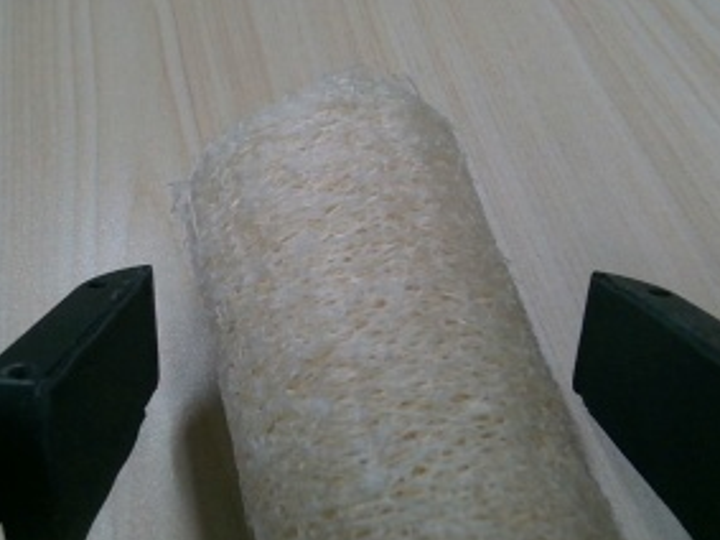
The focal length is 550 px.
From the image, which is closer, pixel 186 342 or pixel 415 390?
pixel 415 390

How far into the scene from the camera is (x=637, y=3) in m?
0.158

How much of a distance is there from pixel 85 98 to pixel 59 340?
0.100 meters

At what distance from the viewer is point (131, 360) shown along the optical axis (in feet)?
0.261

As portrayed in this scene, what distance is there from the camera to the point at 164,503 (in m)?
0.103

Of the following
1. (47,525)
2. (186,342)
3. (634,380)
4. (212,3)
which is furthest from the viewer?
(212,3)

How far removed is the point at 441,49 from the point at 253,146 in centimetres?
8.9

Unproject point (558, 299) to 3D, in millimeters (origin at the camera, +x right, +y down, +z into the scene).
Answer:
(42, 6, 122)

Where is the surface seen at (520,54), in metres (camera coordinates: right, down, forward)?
(0.042, -0.057, 0.149)

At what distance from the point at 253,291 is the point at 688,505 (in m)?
0.062

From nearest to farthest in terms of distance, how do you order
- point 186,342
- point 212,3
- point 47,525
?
point 47,525 < point 186,342 < point 212,3

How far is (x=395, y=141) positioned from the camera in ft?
0.260

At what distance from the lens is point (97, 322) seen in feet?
0.233

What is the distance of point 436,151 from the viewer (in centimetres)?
8.3

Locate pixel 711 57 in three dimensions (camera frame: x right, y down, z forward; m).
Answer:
(0.091, -0.055, 0.150)

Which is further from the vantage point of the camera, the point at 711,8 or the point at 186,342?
the point at 711,8

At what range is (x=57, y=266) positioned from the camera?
0.122 meters

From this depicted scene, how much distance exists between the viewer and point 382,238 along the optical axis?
2.86 inches

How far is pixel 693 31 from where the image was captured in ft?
0.503

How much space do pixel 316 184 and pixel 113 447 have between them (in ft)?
0.152

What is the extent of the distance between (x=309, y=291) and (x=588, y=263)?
78 mm

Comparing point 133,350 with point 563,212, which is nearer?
point 133,350
